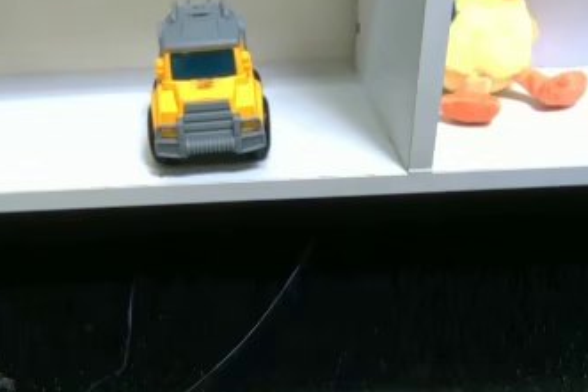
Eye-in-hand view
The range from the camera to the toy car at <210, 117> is 27.5cm.
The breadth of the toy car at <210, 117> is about 5.2cm.
